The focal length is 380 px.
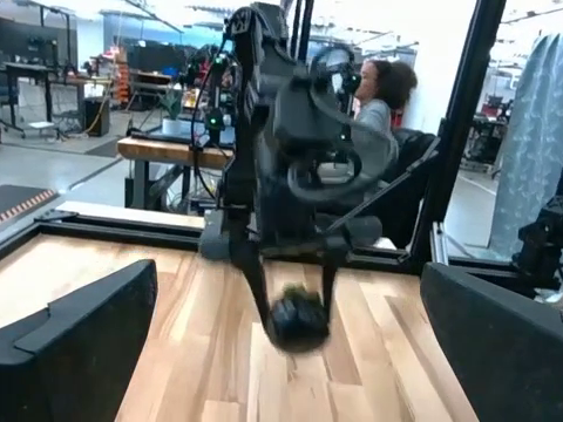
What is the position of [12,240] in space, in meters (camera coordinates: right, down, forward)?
(-0.454, 0.051, 0.614)

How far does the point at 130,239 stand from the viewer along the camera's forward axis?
708 millimetres

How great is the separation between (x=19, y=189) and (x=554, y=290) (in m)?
3.62

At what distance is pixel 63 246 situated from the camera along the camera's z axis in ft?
2.15

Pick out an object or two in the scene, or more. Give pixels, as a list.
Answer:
- person (384, 87)

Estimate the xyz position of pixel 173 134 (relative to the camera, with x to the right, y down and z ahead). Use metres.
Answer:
(-0.541, -0.381, 1.867)

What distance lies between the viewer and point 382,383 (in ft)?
1.48

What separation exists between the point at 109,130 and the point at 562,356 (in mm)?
5878

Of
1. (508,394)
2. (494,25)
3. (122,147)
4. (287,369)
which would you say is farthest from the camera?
(122,147)

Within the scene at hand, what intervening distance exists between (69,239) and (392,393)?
0.60m

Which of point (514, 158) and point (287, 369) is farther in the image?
point (514, 158)

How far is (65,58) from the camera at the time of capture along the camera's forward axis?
478.6 cm

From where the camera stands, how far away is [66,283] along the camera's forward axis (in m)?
0.56

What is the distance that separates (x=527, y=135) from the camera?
2.72 meters

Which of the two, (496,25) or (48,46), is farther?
(48,46)

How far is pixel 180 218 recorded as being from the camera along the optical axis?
32.60 inches

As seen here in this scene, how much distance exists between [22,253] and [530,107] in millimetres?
3120

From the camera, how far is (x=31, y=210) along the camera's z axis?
2731 millimetres
